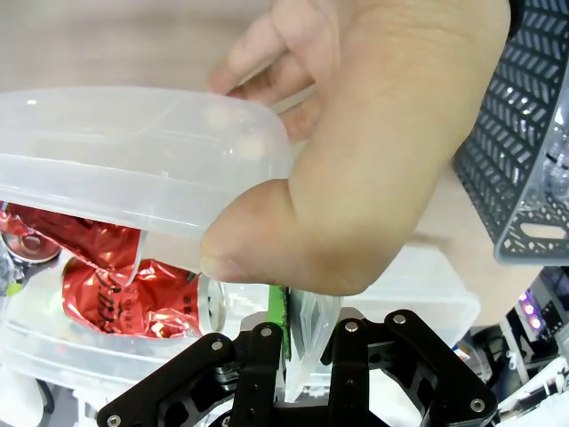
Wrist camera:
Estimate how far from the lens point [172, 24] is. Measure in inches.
9 in
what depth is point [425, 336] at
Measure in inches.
4 in
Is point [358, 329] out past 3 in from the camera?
yep
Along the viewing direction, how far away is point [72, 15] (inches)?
8 in
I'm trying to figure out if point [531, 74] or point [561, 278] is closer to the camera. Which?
point [531, 74]
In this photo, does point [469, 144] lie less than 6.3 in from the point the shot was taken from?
nope
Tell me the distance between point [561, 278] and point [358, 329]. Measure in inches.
69 in
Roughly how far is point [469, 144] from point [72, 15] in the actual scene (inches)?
16 in
